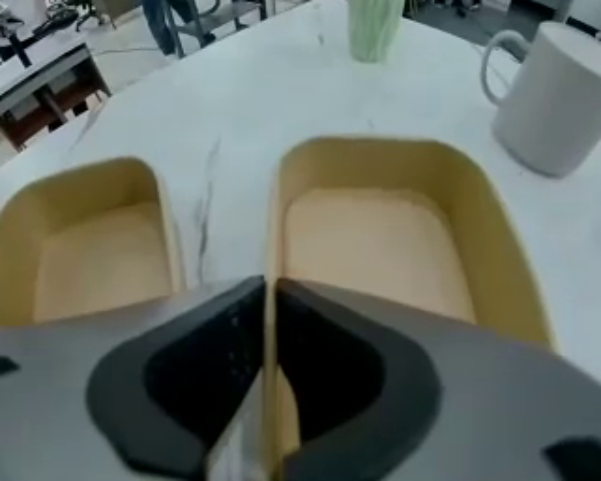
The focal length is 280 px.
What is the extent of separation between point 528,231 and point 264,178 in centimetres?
18.5

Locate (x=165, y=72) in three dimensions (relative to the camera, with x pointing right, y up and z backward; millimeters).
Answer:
(-149, 176, -247)

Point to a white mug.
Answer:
(557, 103)

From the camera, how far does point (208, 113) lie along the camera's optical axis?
21.7 cm

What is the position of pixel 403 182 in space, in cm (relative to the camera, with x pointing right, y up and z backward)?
(6.3, 3.3, -16.5)

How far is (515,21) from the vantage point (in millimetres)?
1723

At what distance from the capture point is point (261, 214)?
178mm

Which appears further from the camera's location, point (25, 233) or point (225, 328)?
point (25, 233)

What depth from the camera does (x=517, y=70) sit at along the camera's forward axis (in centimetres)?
24.2

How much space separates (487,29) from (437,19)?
17.48 inches

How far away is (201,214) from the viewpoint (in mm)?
177

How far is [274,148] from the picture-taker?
0.200 metres

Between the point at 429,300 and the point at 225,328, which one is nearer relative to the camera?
the point at 225,328

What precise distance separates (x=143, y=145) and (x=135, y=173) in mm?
77

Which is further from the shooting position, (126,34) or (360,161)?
(126,34)

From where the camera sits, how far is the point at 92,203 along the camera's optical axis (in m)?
0.152

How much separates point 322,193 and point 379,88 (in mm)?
139

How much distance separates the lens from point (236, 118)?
21.3 cm
